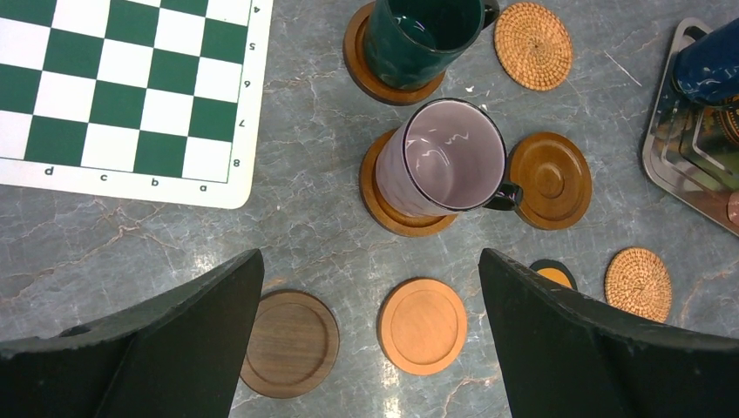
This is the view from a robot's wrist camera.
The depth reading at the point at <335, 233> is 13.8 in.
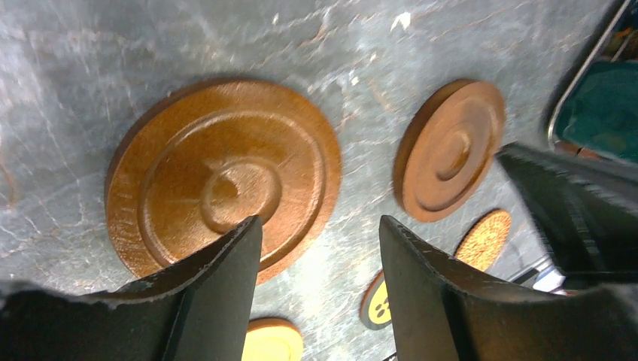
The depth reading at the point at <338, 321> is 10.4 in.
